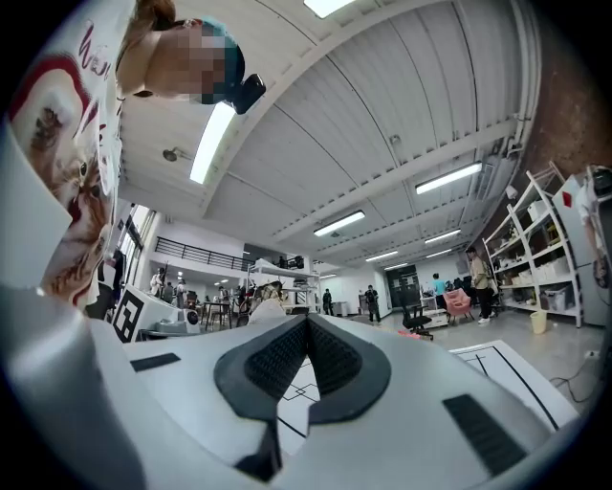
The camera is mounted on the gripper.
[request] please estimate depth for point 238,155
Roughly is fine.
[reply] It's roughly 179 centimetres from the lens.
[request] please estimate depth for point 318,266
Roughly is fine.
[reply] It's roughly 542 centimetres from the lens.
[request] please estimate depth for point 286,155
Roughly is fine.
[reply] It's roughly 187 centimetres from the lens.
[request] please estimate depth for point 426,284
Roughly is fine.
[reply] It's roughly 458 centimetres from the lens.
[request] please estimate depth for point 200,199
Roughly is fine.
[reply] It's roughly 251 centimetres from the lens.
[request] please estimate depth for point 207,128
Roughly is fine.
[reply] It's roughly 105 centimetres from the lens.
